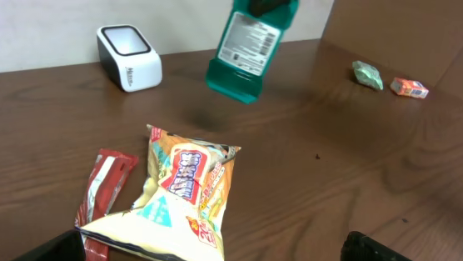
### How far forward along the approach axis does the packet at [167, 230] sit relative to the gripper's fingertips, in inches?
4.2 in.

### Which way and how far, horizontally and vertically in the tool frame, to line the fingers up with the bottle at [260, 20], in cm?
5.4 cm to the right, 7.0 cm up.

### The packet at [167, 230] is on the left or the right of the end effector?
Left.

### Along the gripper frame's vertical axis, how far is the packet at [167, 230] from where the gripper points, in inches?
3.6 in down.

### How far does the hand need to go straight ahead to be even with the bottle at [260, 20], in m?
0.256 m.

